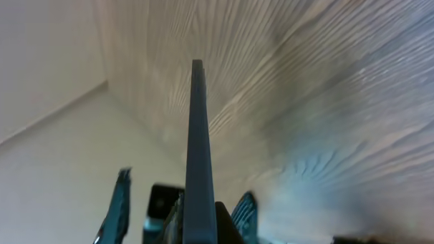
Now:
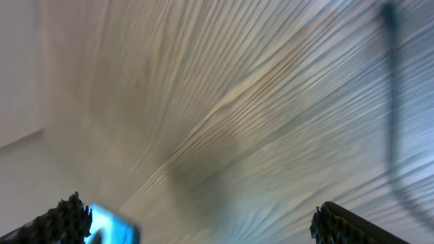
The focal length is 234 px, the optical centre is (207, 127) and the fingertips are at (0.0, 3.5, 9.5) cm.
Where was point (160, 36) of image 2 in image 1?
out of view
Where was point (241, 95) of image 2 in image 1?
[329, 7]
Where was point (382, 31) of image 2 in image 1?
out of view
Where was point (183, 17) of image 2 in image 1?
out of view
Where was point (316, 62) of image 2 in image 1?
out of view
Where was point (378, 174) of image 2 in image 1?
out of view
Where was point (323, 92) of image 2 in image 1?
out of view
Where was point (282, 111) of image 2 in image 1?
[396, 16]
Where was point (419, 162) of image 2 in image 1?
out of view
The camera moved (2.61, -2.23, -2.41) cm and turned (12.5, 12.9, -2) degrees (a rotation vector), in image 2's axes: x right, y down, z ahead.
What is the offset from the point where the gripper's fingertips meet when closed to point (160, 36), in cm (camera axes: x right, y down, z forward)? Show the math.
In image 1: out of view, so can't triangulate
Depth by eye ≈ 30.5 cm
Right of the camera ≈ -6.2 cm
Down from the camera ≈ -12.1 cm
Offset = (right, down, depth) - fingertips = (-6.2, -12.1, 30.5) - (0.0, 3.5, 9.5) = (-6.2, -15.6, 21.0) cm
Would closing now pinch that exact spot? no
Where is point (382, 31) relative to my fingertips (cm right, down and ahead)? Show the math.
In image 1: out of view, so can't triangulate
Depth by eye ≈ 18.1 cm
Right of the camera ≈ 13.8 cm
Down from the camera ≈ -7.6 cm
Offset = (right, down, depth) - fingertips = (13.8, -7.6, 18.1) - (0.0, 3.5, 9.5) = (13.8, -11.1, 8.6) cm
Would closing now pinch that exact spot? no
